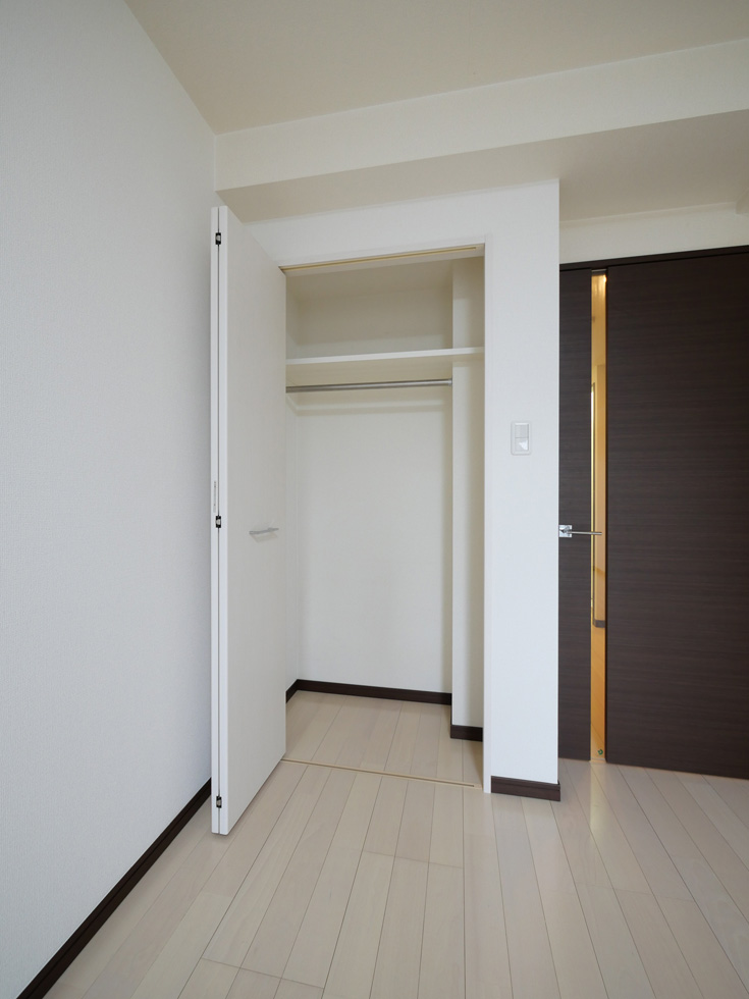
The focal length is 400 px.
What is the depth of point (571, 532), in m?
1.591
